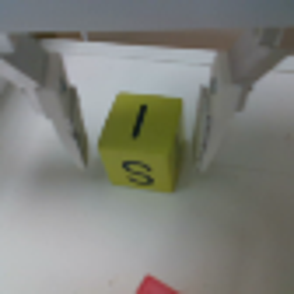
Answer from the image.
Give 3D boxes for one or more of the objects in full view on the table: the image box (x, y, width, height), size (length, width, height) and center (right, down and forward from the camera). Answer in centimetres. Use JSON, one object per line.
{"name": "yellow letter cube", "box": [98, 94, 84, 98], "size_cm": [3.5, 3.4, 3.6], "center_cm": [0.0, -0.1, 18.6]}

